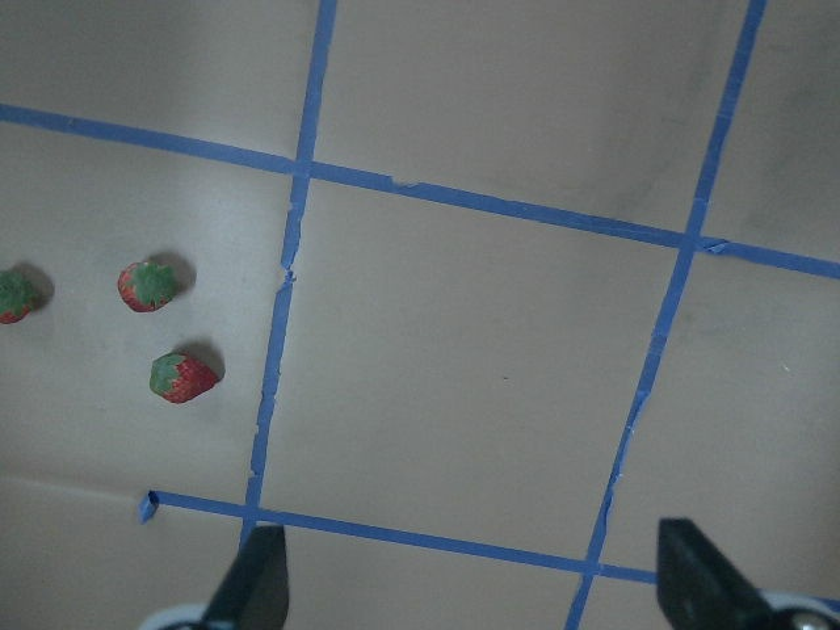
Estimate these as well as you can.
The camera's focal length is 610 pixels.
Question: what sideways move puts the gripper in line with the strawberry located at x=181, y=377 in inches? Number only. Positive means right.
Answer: -6.3

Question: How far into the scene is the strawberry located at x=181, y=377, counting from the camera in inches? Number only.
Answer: 14.4

